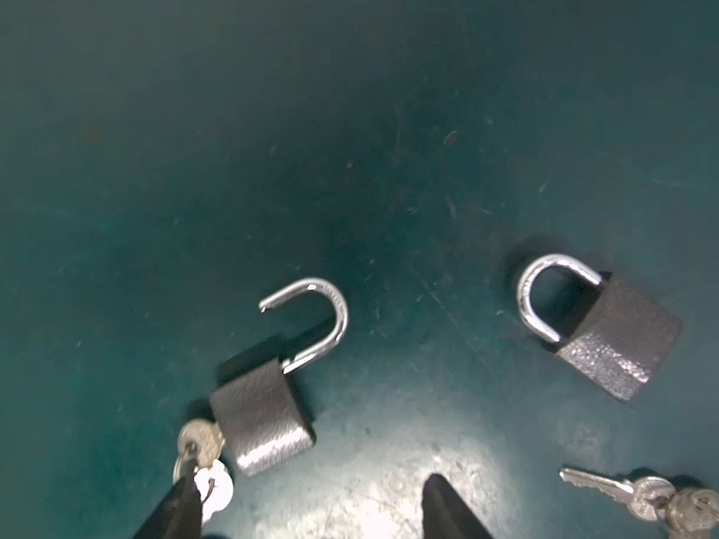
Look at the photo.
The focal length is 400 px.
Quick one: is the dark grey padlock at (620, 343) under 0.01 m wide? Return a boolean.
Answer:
False
